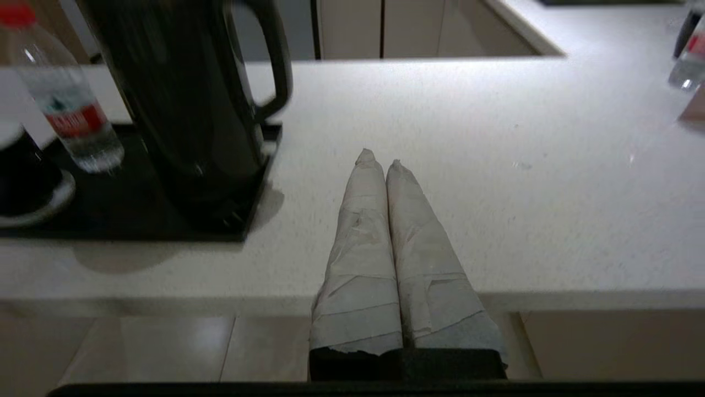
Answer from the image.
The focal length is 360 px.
[request] Quick one: depth of the surface at 604,123, in centimeters?
[reply] 56.9 centimeters.
[request] Please tell me the depth of the kettle at 182,104 as seen from the camera. Give it in centimeters.
[reply] 36.3 centimeters.
[request] Range to the surface at 470,141, in centimeters?
[reply] 53.8 centimeters.
[request] does the surface at 473,197 sit further than 90 centimeters away from the lens
Yes or no?
[reply] No.
[request] Which is closer: the surface at 677,74, the surface at 200,338?
[reply] The surface at 677,74.
[request] The surface at 501,132 closer than 100 centimeters to the lens? Yes or no?
[reply] Yes.
[request] Is the surface at 354,105 nearer than 26 centimeters to the camera or not? Yes or no?
[reply] No.
